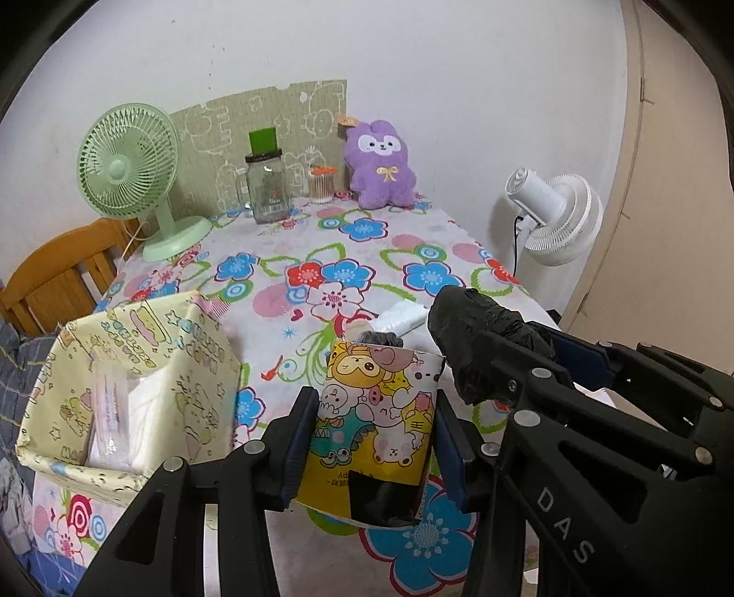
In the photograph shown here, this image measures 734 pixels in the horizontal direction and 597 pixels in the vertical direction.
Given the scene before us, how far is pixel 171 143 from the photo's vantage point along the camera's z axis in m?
0.303

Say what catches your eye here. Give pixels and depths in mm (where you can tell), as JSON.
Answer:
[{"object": "swab pot", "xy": [321, 184], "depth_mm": 541}, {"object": "purple plush", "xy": [380, 165], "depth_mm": 502}, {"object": "flowered table", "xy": [321, 257], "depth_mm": 404}, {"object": "glass jar", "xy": [266, 188]}, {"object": "wooden chair", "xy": [59, 275]}, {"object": "green desk fan", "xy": [133, 170]}]

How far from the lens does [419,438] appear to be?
0.097 m

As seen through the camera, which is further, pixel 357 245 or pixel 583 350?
pixel 357 245

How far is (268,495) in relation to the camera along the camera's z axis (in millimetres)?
62

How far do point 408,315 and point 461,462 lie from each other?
218 millimetres

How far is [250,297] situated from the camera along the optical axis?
33.8cm

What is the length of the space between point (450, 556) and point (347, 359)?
159 millimetres

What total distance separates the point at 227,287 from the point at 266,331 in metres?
0.121

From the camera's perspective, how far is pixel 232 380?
225 millimetres

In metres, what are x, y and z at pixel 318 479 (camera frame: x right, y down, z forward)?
(-0.018, 0.055, 0.087)

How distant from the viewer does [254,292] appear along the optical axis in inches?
13.64

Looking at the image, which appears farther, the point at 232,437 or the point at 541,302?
the point at 541,302

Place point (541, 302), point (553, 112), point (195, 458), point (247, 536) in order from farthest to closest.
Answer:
1. point (541, 302)
2. point (553, 112)
3. point (195, 458)
4. point (247, 536)

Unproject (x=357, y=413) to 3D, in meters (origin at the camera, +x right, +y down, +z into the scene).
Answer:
(-0.005, 0.034, 0.101)

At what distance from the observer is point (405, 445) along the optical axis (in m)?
0.095

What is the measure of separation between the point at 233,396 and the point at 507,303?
1.059 feet

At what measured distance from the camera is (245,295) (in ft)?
1.126
